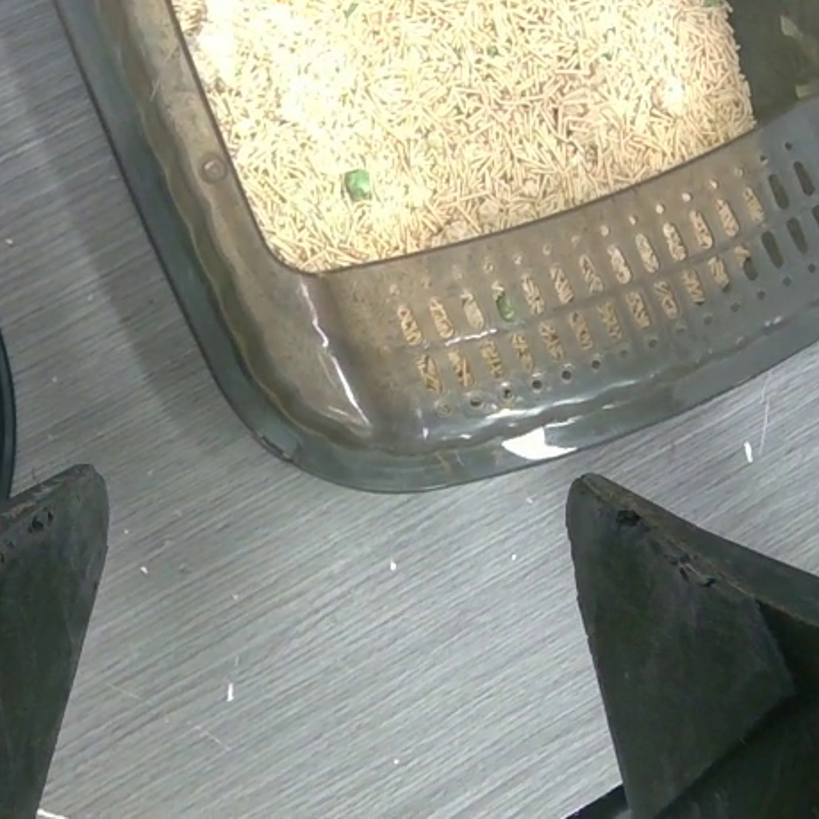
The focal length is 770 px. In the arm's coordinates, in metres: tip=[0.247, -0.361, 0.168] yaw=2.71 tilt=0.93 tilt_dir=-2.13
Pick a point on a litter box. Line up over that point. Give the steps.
Litter box: pixel (429, 368)
Where the gripper would land: (296, 469)
Error right in the picture ≈ 0.039 m
Error up in the picture ≈ 0.030 m
Picture right, in the arm's axes = (cos(yaw), sin(yaw)) = (cos(2.71), sin(2.71)) = (-0.908, 0.418)
Picture up, in the arm's axes = (-sin(yaw), cos(yaw)) = (-0.418, -0.908)
Move = error right × picture right + error up × picture up = 0.039 × (-0.908, 0.418) + 0.030 × (-0.418, -0.908) = (-0.048, -0.011) m
Target = tip + move = (0.247, -0.361) + (-0.048, -0.011) = (0.199, -0.372) m
Length of the move = √((-0.048)² + (-0.011)²) = 0.049 m
Lined up to begin with (within 0.02 m)? 0.049 ≥ 0.02, so no
